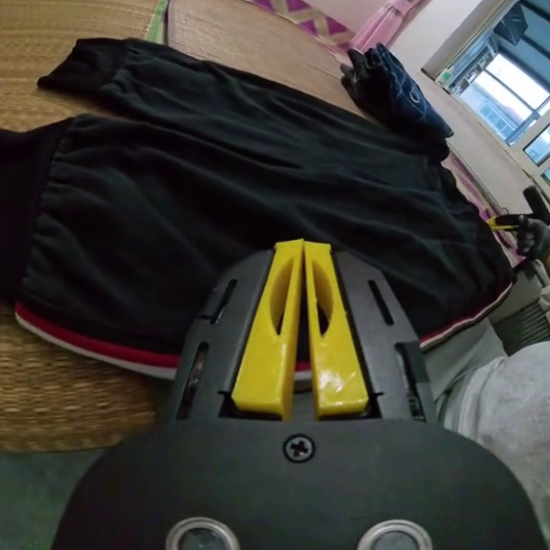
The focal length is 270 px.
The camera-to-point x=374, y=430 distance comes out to 5 cm.
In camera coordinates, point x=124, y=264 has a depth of 14 cm.
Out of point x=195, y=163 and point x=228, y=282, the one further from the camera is point x=195, y=163.
